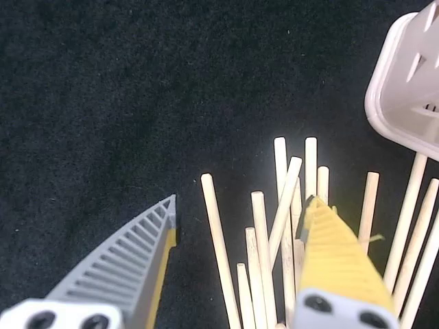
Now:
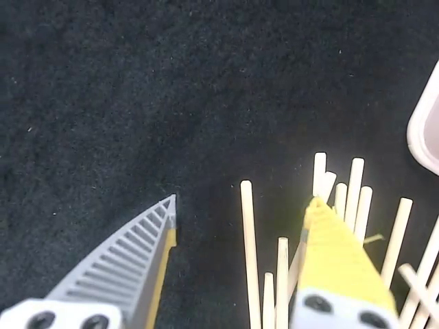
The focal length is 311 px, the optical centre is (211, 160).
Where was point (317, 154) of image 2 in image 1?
[276, 139]
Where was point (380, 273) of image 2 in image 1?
hidden
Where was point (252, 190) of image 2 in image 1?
[214, 182]
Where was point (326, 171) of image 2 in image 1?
[290, 156]
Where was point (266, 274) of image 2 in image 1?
[238, 265]
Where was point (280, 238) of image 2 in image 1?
[246, 229]
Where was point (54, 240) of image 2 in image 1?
[20, 257]
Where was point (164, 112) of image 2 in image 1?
[116, 114]
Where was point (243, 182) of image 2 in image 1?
[203, 176]
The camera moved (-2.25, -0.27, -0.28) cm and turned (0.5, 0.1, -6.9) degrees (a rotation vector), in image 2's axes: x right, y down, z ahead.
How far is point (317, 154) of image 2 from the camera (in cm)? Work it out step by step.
In image 1: (276, 139)
Lens distortion: small
Without the rotation = (276, 139) rotated by (-0.5, -0.1, 6.9) degrees = (277, 150)
Parallax in x = 277 - 317 = -40 px
Pixels from centre = 277 - 211 = 66 px
Depth = (focal length * move right - pixels from centre * move ahead) / parallax = (311 * (-2.25) - 66 * (-0.28)) / (-40) = (-699.75 - (-18.48)) / (-40) = -681.27 / (-40) = 17.0 cm
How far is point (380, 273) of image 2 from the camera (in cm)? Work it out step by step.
In image 1: hidden, so can't triangulate
Depth by eye ≈ 17.3 cm
